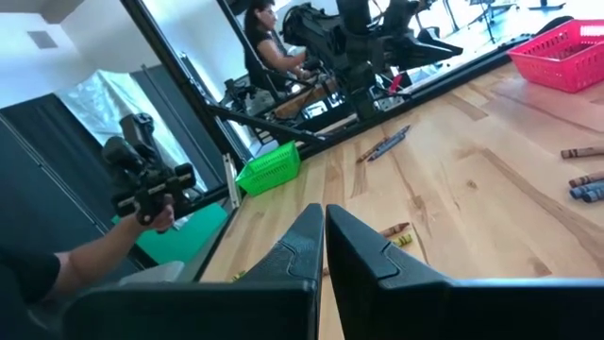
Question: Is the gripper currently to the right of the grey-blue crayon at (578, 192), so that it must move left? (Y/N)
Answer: N

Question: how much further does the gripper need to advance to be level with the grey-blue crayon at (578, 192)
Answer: 16.5 centimetres

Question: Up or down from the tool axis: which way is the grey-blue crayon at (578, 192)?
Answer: down

